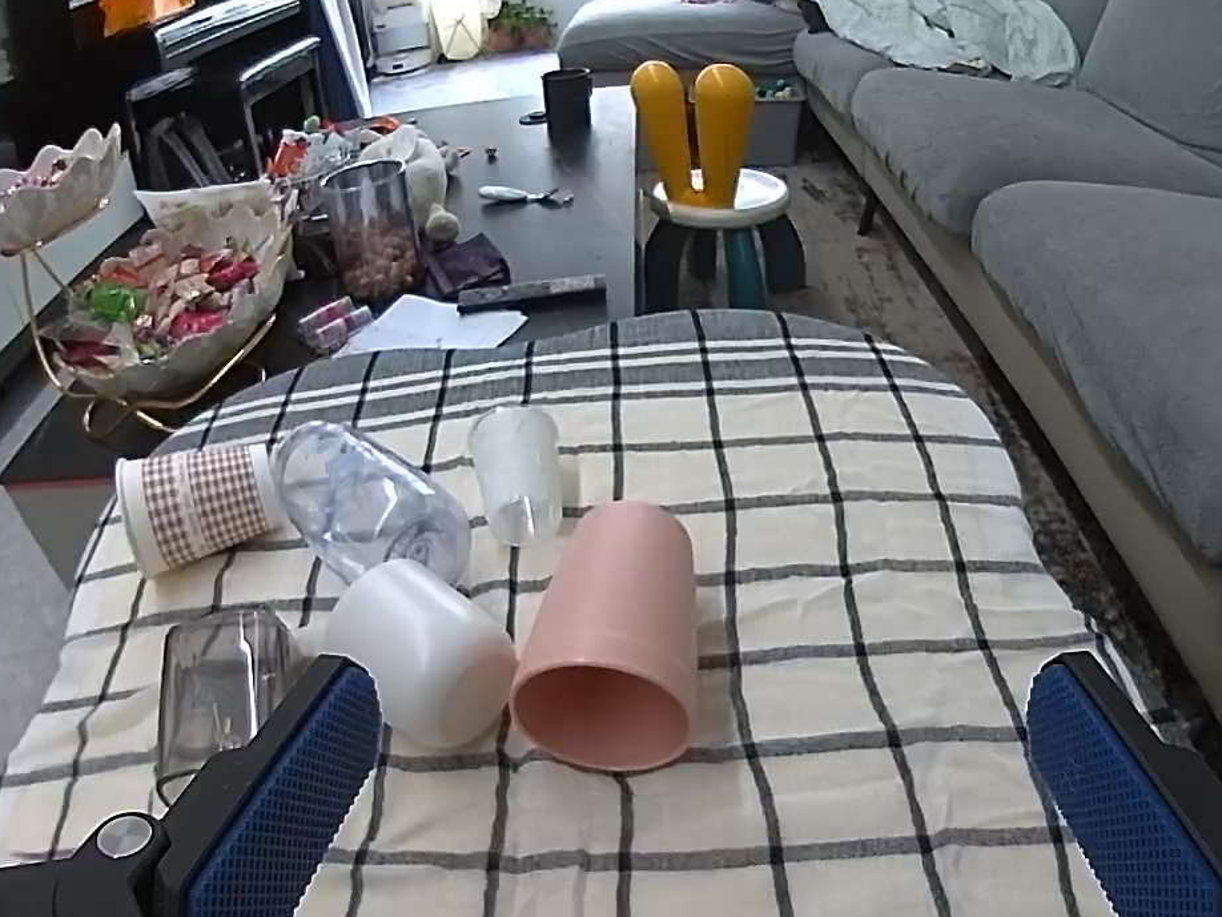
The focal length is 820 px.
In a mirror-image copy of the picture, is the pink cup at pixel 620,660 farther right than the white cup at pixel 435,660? no
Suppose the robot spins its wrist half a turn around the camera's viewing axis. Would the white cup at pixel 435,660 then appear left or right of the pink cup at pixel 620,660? right
